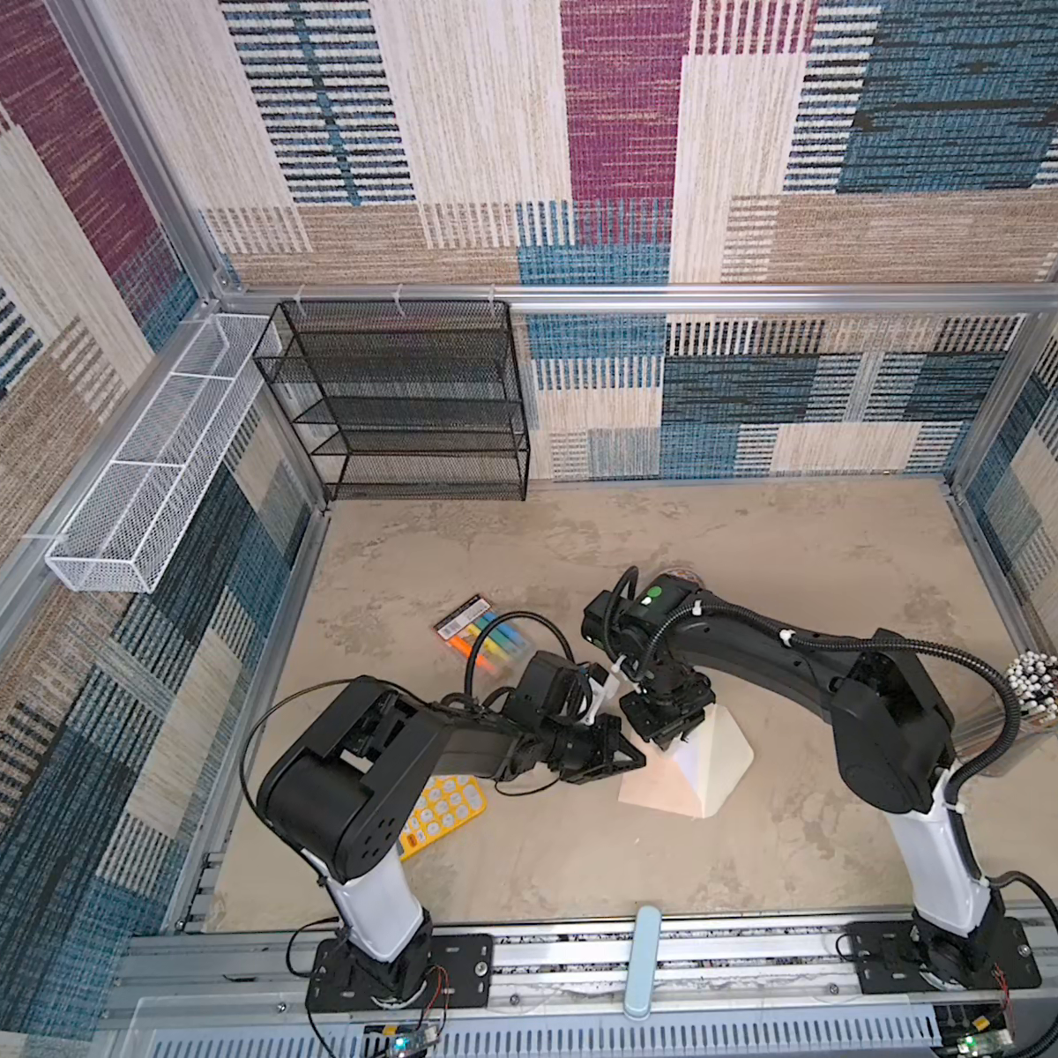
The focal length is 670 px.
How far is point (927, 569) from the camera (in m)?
1.112
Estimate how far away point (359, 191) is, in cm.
85.1
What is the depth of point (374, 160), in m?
0.820
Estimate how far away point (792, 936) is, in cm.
78.3
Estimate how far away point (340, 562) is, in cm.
112.3
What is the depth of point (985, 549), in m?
1.182
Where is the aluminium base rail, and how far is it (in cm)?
(798, 973), 74.8 cm
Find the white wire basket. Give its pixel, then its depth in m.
(120, 537), 0.711 m
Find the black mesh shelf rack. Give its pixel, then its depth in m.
(389, 399), 1.112 m
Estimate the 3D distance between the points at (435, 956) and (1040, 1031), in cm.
65.5
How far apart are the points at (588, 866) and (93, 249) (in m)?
0.908
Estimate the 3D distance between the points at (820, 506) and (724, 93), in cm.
66.0
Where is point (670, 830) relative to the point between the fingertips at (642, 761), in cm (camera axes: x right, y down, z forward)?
3.4, 7.3, -4.6
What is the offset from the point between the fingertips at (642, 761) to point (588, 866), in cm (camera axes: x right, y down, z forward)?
-6.9, 10.9, -6.8
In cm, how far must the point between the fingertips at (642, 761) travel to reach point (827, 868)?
26.0
